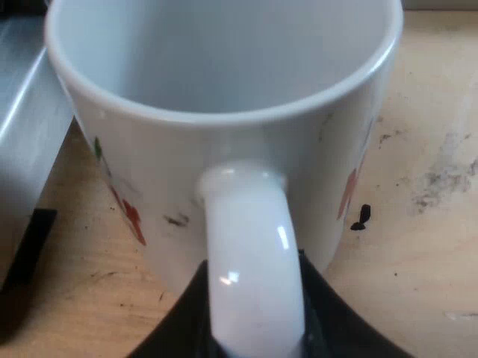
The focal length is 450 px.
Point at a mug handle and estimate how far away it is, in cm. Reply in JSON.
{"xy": [256, 301], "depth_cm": 7.6}
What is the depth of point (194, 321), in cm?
7.6
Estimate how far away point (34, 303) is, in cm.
18.4
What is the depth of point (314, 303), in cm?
8.0
